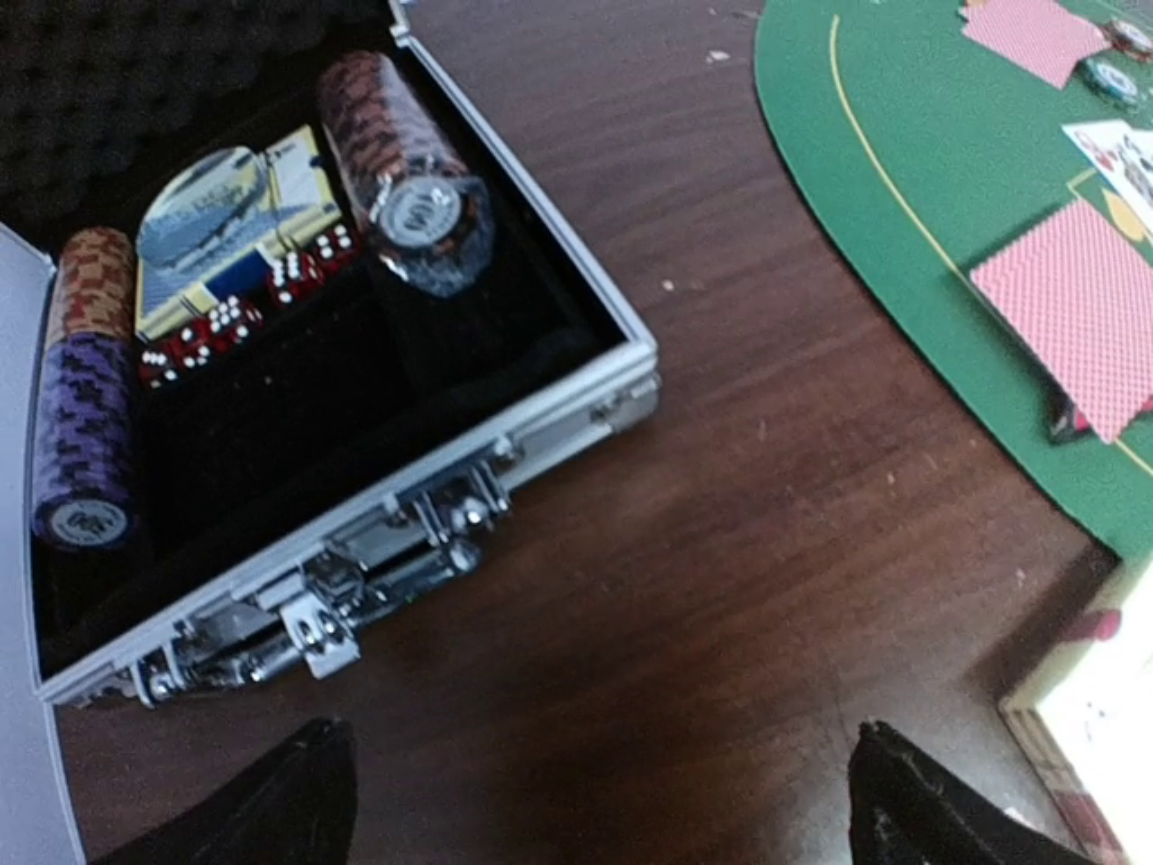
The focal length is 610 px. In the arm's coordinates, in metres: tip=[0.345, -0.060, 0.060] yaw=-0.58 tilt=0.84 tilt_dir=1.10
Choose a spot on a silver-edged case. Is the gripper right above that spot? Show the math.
Silver-edged case: pixel (541, 406)
Spot straight below the gripper: (621, 742)
Gap right in the picture: about -0.014 m
Gap up in the picture: about 0.072 m
Picture right, in the arm's axes = (cos(yaw), sin(yaw)) = (cos(-0.58), sin(-0.58)) = (0.836, -0.548)
Picture up, in the arm's axes = (-sin(yaw), cos(yaw)) = (0.548, 0.836)
Move = gap right * picture right + gap up * picture up = -0.014 * (0.836, -0.548) + 0.072 * (0.548, 0.836) = (0.028, 0.068) m
New position = tip + move = (0.345, -0.060) + (0.028, 0.068) = (0.373, 0.008) m
Distance to move = sqrt(0.028^2 + 0.068^2) = 0.074 m
Lined up (within 0.02 m)? 0.074 >= 0.02, so no
